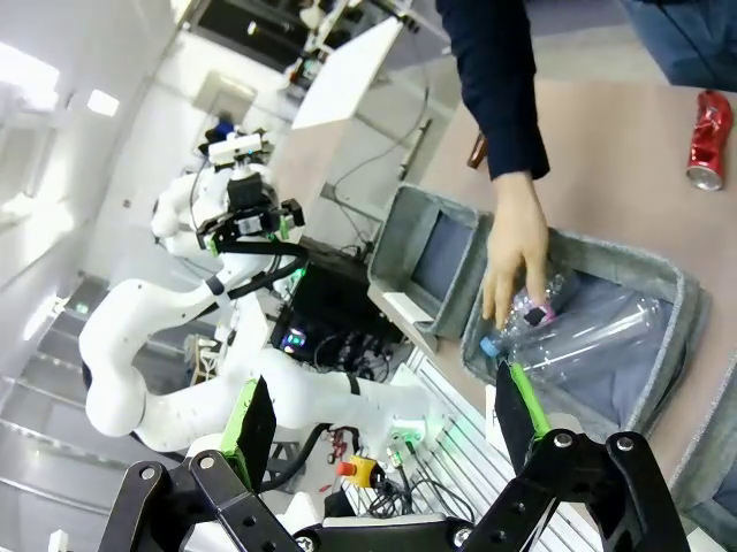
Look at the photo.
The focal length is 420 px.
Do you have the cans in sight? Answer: yes
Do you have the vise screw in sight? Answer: no
